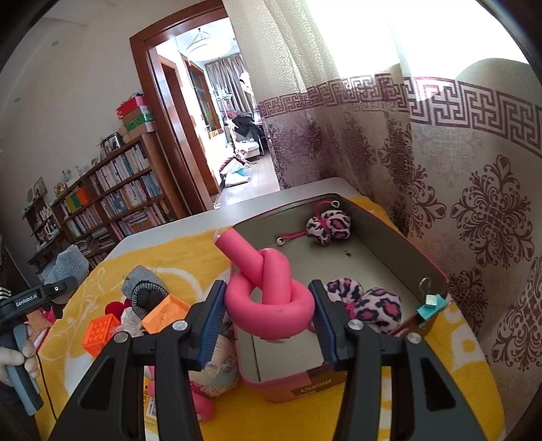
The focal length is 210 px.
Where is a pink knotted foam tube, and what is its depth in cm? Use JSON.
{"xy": [271, 295], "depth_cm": 10.0}
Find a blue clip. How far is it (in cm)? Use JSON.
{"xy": [430, 308], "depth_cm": 10.5}
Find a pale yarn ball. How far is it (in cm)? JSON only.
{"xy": [217, 370], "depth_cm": 13.6}
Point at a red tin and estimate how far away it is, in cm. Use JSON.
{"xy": [372, 261], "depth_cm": 24.0}
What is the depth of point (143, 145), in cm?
126.1
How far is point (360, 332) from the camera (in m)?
0.07
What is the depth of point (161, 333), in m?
0.07
